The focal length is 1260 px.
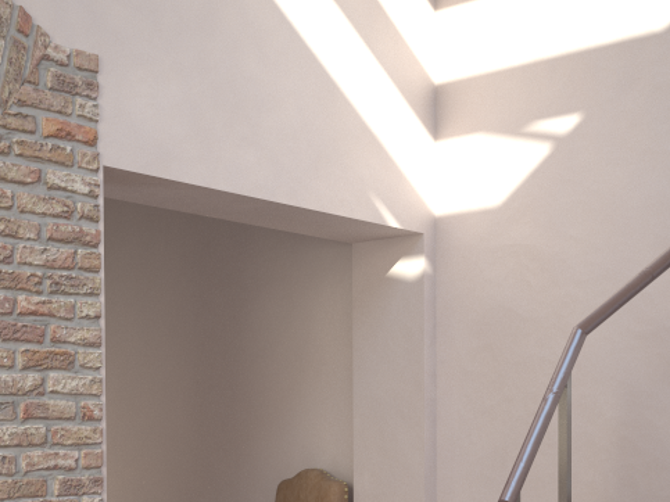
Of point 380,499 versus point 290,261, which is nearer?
point 380,499

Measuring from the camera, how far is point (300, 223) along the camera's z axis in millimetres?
5216

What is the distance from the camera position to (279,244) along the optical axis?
6.12 m

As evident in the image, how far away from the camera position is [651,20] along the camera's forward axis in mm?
5066

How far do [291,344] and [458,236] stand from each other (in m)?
1.02

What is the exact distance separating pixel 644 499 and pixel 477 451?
77cm

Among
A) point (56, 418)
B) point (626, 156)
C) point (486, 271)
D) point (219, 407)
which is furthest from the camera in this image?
point (219, 407)

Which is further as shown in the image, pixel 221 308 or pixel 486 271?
pixel 221 308

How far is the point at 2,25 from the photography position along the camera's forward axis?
3846mm

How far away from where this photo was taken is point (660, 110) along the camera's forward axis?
196 inches

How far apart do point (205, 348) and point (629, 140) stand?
2.37 metres

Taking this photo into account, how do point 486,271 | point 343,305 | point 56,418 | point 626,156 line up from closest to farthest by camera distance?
point 56,418, point 626,156, point 486,271, point 343,305

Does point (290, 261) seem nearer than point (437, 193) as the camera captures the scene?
No

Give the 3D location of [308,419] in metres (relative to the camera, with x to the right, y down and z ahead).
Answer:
(-0.12, 0.79, 5.88)

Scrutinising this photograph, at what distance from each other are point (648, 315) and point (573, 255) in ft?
1.34

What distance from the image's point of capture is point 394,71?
543cm

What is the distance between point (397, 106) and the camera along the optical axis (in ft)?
17.8

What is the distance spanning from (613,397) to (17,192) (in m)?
2.44

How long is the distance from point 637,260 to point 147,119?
77.0 inches

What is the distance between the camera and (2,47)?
384 cm

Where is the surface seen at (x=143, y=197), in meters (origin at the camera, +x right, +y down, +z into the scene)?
(-0.69, -0.19, 4.63)

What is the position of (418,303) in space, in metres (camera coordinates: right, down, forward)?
(0.35, 0.23, 5.46)

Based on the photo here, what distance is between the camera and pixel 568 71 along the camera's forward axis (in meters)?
5.26
